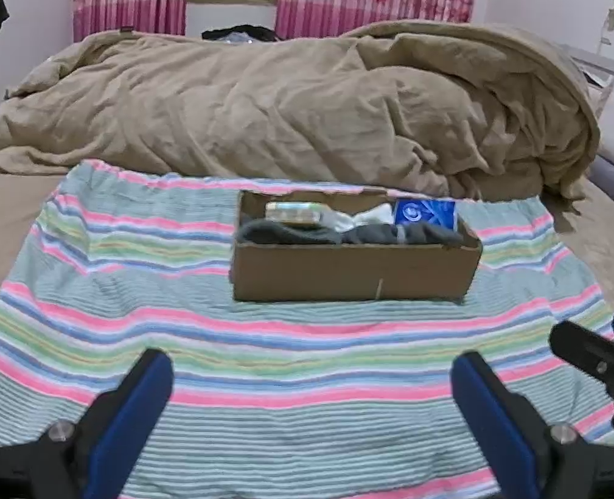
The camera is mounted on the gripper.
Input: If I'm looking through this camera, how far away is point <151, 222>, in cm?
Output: approx. 44.5cm
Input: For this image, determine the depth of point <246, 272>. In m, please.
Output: approx. 0.340m
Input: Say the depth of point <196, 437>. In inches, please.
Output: approx. 9.2in
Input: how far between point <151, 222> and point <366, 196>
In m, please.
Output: approx. 0.270m
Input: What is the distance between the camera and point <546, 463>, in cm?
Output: approx. 6.3cm
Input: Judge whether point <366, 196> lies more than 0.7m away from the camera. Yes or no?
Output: no
